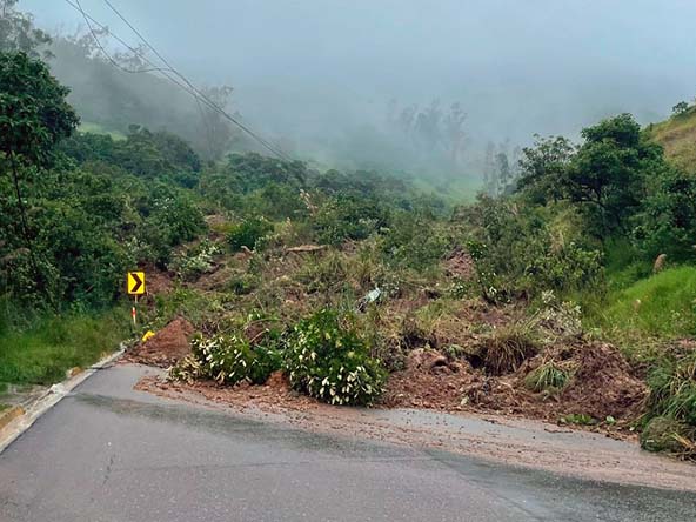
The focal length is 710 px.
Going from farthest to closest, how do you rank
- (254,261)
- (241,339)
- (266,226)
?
(266,226)
(254,261)
(241,339)

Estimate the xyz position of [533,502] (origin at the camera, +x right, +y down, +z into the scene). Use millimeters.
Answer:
(1754, 2289, 6748)

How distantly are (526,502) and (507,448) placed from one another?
277cm

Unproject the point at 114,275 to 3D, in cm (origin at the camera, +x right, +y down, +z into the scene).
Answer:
(-916, 58, 2811)

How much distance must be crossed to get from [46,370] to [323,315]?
20.9 ft

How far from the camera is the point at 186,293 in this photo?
2902cm

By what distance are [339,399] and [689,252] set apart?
12.6 metres

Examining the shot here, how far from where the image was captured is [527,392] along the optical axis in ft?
42.0

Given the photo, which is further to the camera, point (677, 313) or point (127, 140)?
point (127, 140)

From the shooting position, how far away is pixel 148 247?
33.4 metres

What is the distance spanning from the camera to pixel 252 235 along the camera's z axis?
36.2 metres

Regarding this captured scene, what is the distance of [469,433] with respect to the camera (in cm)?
1050

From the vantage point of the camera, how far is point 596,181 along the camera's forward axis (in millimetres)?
25428

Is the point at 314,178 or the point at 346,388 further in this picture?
the point at 314,178

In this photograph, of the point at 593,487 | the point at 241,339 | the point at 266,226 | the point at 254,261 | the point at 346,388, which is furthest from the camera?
the point at 266,226

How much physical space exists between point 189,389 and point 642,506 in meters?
9.66

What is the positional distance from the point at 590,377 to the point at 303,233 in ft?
80.8

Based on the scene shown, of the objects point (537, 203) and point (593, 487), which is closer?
point (593, 487)

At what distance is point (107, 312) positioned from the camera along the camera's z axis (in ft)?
86.4

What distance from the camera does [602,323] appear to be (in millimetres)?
16966

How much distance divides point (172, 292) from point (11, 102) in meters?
16.8

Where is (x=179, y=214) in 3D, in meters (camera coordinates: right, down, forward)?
(-8.85, -2.44, 37.51)

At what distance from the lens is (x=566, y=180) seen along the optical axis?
25.7m
